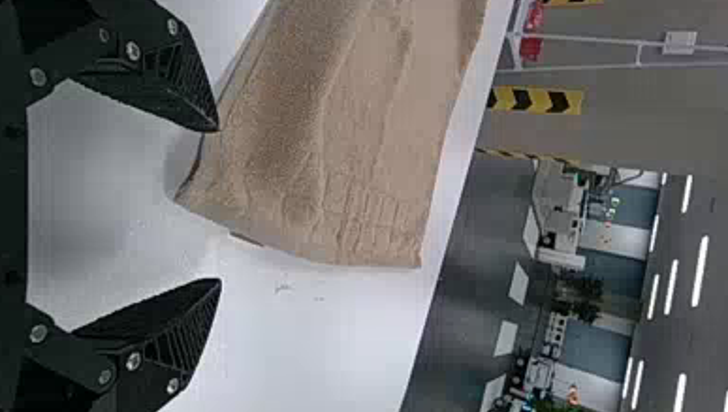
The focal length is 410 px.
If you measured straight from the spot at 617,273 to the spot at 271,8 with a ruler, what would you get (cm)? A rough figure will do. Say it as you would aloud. One thousand five hundred fifty-two centimetres.
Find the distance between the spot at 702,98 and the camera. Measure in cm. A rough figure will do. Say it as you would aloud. One hundred eighty-one centimetres.
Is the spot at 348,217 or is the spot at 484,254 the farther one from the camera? The spot at 484,254.
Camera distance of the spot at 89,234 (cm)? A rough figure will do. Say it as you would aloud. Twenty centimetres.
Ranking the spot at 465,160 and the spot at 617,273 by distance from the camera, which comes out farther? The spot at 617,273.
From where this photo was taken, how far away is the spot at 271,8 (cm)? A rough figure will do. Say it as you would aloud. Twenty-six centimetres.
